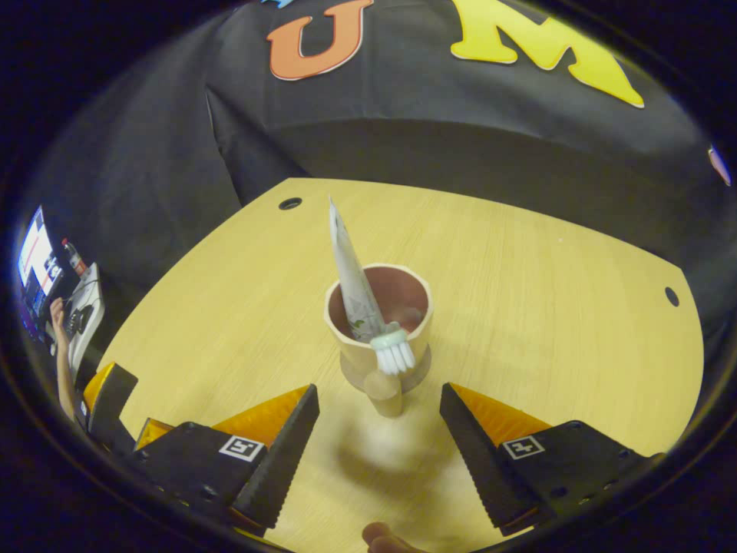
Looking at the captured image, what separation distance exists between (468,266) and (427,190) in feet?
0.814

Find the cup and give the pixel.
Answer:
[417,315]

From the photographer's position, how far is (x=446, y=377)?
0.214 meters

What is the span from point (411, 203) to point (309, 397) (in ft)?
1.351

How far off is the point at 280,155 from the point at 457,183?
0.452 m

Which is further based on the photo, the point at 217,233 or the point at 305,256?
the point at 217,233

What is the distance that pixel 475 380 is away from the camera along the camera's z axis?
205 mm

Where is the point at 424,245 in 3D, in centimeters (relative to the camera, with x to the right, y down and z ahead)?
(8.2, -5.3, 35.5)

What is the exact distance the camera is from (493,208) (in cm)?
40.9

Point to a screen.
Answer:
(34,258)

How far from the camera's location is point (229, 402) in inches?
8.47

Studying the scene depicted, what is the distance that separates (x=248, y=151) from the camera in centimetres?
56.7

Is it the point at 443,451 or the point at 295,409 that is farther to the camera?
the point at 443,451

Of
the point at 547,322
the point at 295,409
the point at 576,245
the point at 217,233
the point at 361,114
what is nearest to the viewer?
the point at 295,409

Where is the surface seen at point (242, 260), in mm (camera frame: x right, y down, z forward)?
(-224, -33, 393)

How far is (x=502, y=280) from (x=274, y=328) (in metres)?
0.300

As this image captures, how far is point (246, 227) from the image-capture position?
47.5 cm

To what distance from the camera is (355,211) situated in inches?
17.63

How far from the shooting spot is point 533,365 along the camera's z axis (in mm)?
200
